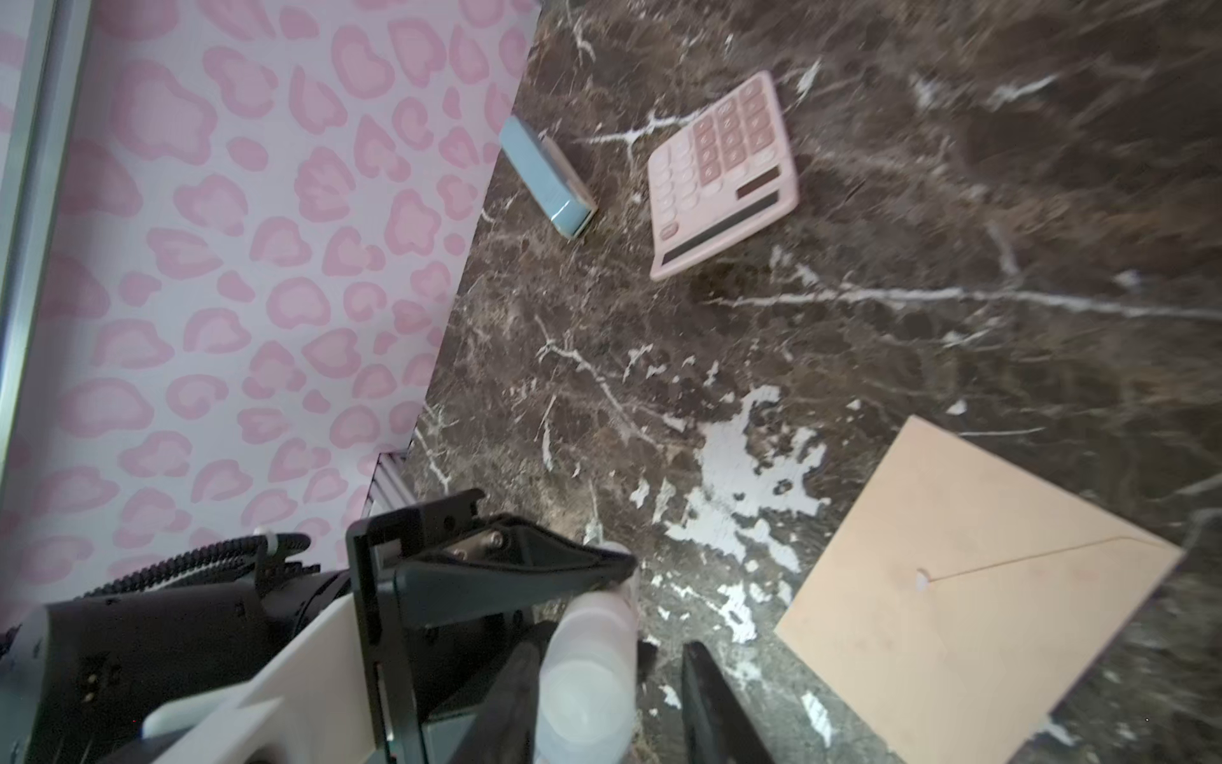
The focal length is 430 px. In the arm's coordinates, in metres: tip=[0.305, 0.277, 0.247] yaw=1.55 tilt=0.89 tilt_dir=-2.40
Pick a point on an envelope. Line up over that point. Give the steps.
Envelope: pixel (974, 584)
Spot straight below the gripper: (843, 504)
Error right in the image ≈ 0.062 m
Error up in the image ≈ -0.034 m
Image right, in the arm's axes = (cos(yaw), sin(yaw)) = (cos(1.55), sin(1.55)) = (0.021, 1.000)
Image up, in the arm's axes = (-sin(yaw), cos(yaw)) = (-1.000, 0.021)
Move = error right × image right + error up × image up = 0.062 × (0.021, 1.000) + (-0.034) × (-1.000, 0.021) = (0.035, 0.061) m
Target = tip + move = (0.305, 0.277) + (0.035, 0.061) = (0.340, 0.338) m
Distance to move = √(0.035² + 0.061²) = 0.070 m
Lined up before the move (within 0.02 m)? 0.070 ≥ 0.02, so no
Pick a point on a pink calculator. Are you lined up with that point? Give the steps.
Pink calculator: pixel (723, 176)
Spot straight below the gripper: (843, 504)
Error right in the image ≈ -0.068 m
Error up in the image ≈ 0.235 m
Image right, in the arm's axes = (cos(yaw), sin(yaw)) = (cos(1.55), sin(1.55)) = (0.021, 1.000)
Image up, in the arm's axes = (-sin(yaw), cos(yaw)) = (-1.000, 0.021)
Move = error right × image right + error up × image up = -0.068 × (0.021, 1.000) + 0.235 × (-1.000, 0.021) = (-0.236, -0.063) m
Target = tip + move = (0.305, 0.277) + (-0.236, -0.063) = (0.069, 0.214) m
Distance to move = √((-0.236)² + (-0.063)²) = 0.244 m
Lined up (within 0.02 m)? 0.244 ≥ 0.02, so no
